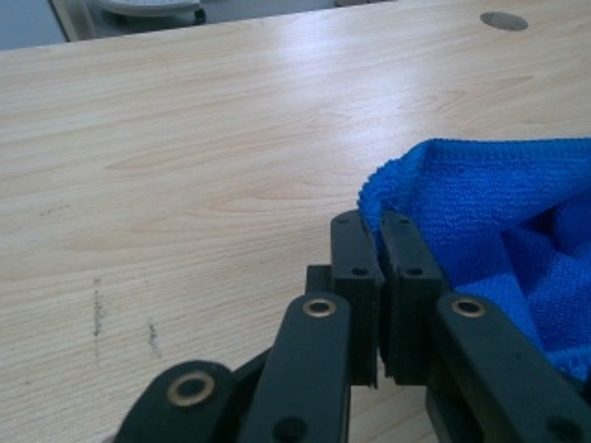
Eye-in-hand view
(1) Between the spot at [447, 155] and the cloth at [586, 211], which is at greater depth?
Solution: I think the cloth at [586, 211].
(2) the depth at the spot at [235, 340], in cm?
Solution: 16.7cm, roughly.
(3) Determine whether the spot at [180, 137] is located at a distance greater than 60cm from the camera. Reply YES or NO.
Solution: NO
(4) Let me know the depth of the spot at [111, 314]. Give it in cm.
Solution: The spot at [111, 314] sits about 17.7cm away.
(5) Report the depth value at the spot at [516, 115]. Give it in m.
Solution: 0.278m or so.
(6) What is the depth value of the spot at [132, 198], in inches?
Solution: 8.8in from the camera.
